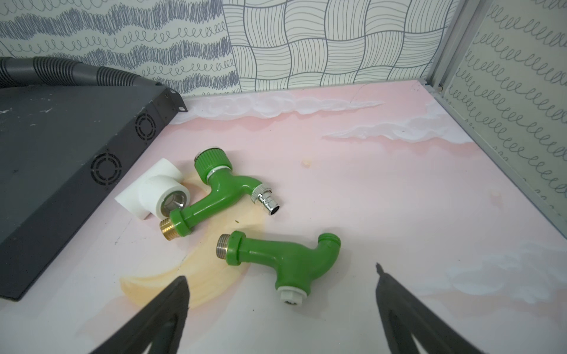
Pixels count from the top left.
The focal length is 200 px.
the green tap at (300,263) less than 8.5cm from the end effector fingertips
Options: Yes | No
Yes
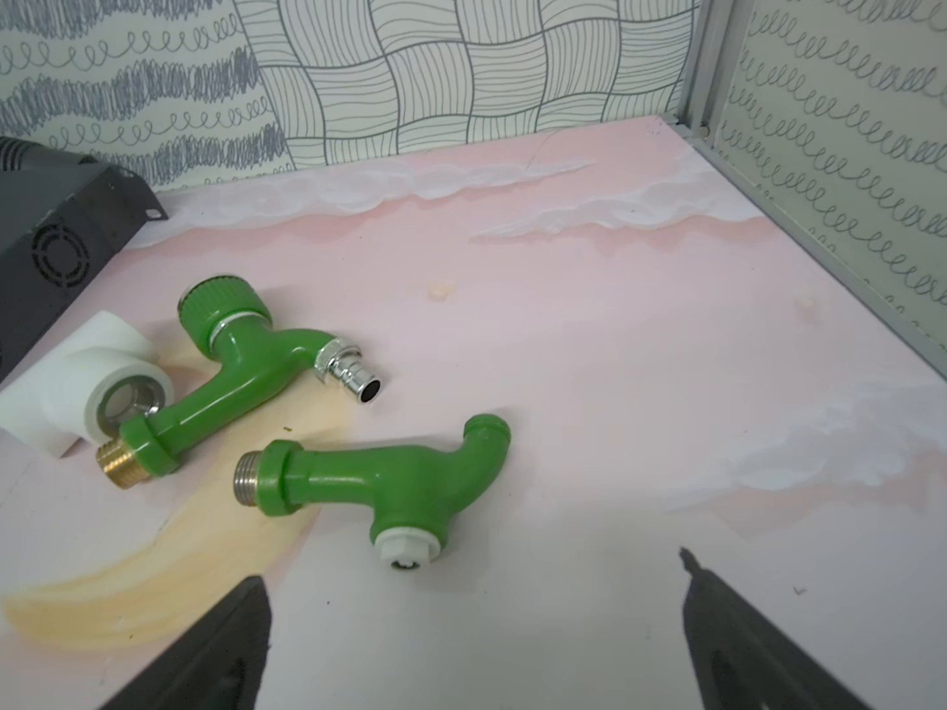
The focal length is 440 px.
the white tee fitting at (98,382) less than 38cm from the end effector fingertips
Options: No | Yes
Yes
